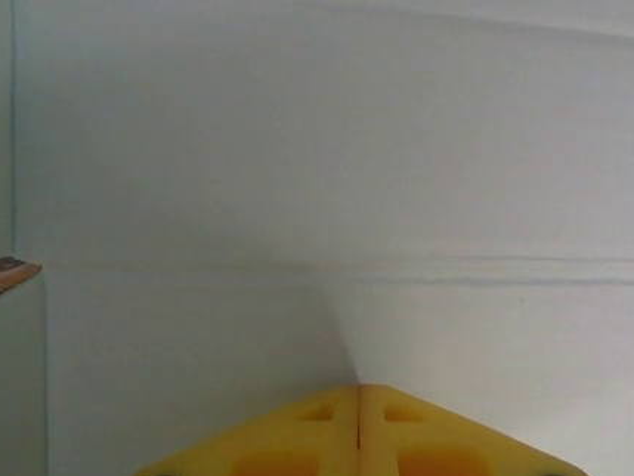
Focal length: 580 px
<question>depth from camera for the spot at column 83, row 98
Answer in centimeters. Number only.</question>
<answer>8.2</answer>
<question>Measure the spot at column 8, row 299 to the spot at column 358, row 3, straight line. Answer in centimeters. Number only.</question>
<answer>6.7</answer>
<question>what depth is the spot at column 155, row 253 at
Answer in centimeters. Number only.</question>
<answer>8.8</answer>
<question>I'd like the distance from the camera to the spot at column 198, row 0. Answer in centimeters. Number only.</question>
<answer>8.1</answer>
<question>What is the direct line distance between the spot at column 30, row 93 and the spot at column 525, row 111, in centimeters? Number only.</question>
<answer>7.5</answer>
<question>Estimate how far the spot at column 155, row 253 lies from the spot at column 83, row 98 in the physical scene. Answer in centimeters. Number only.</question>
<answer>2.4</answer>
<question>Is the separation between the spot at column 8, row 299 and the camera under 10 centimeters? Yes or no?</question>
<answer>Yes.</answer>
